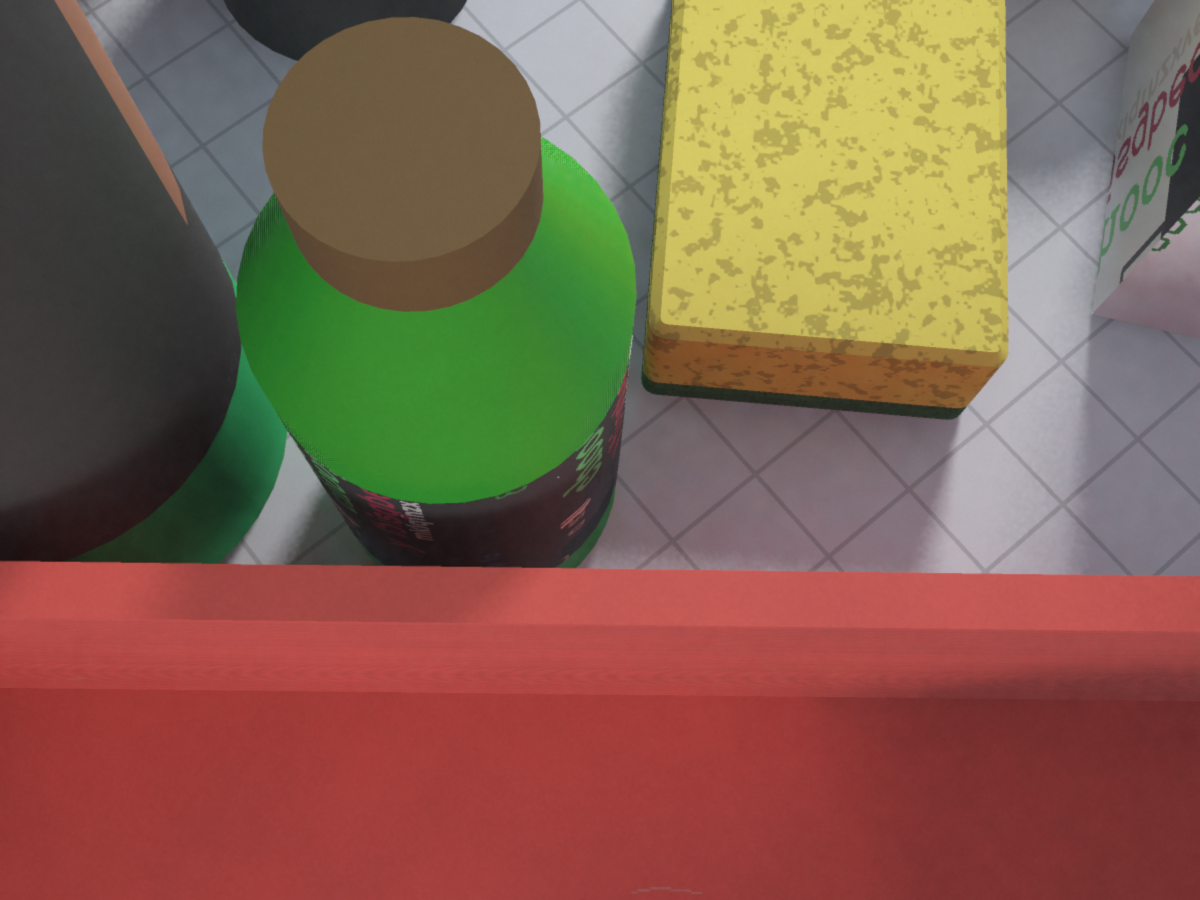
Operator: what depth is the bottle at <439, 302> at
Robot: Approximately 0.150 m.
Operator: Of point <446, 484> and point <298, 790>, which is a longer way from the camera?
Robot: Point <298, 790>.
Operator: Would you say point <939, 216> sits under 0.6 m away from the camera?
Robot: Yes.
Operator: Depth check: is point <1010, 324> in front of point <86, 391> from the camera's point of view?
Robot: No.
Operator: So which is further, point <161, 440> or point <124, 235>?
Robot: Point <161, 440>.
